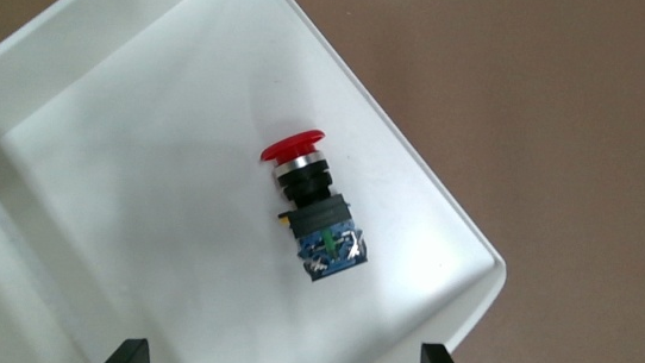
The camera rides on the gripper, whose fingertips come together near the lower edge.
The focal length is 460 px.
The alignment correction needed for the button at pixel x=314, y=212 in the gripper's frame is 9 millimeters right and 36 millimeters up.
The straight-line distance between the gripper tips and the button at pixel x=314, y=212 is 97 millimeters.
